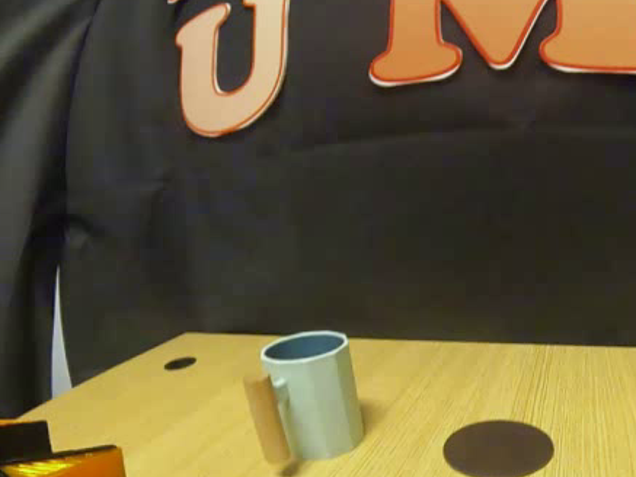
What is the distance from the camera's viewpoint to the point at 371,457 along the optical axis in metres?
0.33

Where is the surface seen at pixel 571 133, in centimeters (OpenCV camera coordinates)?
(25.1, -14.2, 43.7)

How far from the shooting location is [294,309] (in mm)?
703

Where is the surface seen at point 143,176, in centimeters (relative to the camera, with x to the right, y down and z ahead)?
(-33.9, -14.9, 83.6)

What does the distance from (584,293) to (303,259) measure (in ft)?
1.25

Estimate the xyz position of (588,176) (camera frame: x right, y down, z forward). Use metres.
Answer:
(0.276, -0.089, 0.437)

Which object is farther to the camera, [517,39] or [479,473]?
[517,39]

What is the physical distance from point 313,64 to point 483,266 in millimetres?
385

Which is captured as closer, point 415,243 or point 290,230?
point 415,243

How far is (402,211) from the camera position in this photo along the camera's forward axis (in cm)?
57.1

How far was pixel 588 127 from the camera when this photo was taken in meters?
0.42

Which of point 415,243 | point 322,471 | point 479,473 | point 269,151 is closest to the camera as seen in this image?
point 479,473

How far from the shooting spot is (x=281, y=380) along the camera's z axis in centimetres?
34.0

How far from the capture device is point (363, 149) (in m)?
0.58

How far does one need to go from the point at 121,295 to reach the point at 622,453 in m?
0.85

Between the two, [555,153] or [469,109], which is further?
[469,109]

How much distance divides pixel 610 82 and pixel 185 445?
0.59 m

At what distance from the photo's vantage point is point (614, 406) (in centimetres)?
32.3

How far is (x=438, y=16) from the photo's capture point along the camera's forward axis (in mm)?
490

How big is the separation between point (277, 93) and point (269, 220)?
0.683 feet

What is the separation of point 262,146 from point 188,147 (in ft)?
0.57

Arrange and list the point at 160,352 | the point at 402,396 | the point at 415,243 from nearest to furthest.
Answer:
the point at 402,396 < the point at 415,243 < the point at 160,352

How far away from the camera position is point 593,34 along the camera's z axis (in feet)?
1.30
